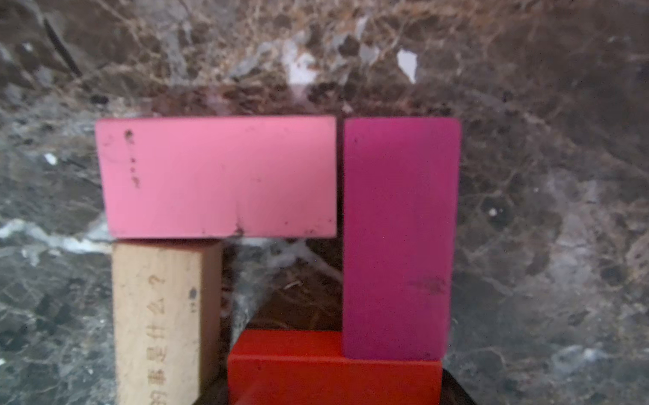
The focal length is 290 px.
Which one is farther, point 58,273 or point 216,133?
point 58,273

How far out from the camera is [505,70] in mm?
82

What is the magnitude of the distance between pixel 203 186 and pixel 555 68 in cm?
10.1

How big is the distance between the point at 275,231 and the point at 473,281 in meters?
0.063

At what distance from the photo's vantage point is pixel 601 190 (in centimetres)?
8.4

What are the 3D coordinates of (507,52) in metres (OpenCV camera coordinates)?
(0.051, -0.039, 0.081)

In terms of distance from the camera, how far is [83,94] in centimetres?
8.8

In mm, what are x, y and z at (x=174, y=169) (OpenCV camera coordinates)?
(-38, -8, 74)

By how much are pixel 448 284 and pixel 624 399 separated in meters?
0.081

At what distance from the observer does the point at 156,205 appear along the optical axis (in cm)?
7.5

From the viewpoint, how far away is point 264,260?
0.091 m

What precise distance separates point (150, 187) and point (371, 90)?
0.064 m

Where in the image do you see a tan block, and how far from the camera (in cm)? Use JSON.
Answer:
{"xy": [159, 345], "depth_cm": 8.0}

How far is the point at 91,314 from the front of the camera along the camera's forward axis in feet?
0.316

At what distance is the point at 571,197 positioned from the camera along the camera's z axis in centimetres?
8.5

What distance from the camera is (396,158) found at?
0.234 feet

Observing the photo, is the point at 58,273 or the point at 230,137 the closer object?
the point at 230,137
